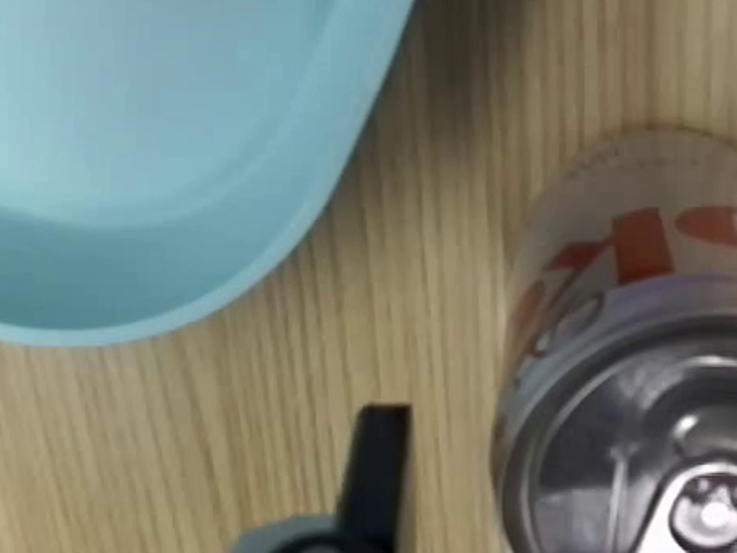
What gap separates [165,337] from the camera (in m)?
0.26

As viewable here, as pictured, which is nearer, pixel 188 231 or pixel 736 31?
pixel 736 31

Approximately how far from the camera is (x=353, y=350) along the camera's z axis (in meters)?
0.26

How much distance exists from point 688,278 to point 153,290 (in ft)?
0.39

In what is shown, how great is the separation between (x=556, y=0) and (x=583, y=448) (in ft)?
0.36

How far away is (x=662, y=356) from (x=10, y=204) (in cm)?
16.1

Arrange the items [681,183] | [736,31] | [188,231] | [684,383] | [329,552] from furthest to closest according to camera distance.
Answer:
[188,231] > [736,31] > [681,183] > [684,383] > [329,552]

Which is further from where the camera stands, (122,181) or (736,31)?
(122,181)

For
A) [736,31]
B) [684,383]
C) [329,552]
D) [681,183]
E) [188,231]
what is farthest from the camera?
[188,231]

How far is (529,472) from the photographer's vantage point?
146mm

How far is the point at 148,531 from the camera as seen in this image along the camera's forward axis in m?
0.28

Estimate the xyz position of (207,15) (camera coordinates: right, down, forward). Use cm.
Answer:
(-3.1, -5.1, 23.6)

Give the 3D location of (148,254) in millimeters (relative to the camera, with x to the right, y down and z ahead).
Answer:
(-45, -4, 245)

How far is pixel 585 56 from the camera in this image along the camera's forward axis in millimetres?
227

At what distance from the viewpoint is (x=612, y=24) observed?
22.4 centimetres

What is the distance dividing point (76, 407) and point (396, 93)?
0.340 feet

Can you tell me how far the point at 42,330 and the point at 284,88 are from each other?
2.62 inches

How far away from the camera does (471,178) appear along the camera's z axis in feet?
0.78

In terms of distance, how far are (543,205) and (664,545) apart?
0.264 ft

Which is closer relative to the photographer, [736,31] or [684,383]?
[684,383]

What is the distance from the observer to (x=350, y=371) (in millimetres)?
257

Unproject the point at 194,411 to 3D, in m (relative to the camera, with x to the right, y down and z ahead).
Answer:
(-0.039, 0.030, 0.267)

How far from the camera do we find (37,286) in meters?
0.24
